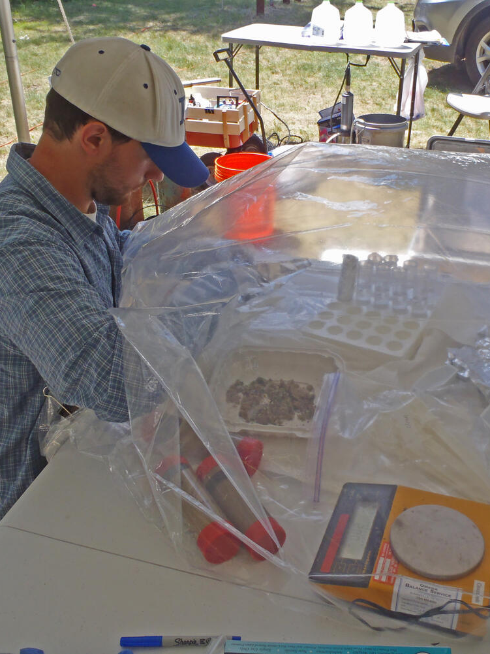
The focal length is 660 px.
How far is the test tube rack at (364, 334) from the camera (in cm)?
124.5
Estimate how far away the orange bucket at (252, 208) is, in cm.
158.1
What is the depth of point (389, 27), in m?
4.055
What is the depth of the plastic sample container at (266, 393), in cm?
116.7
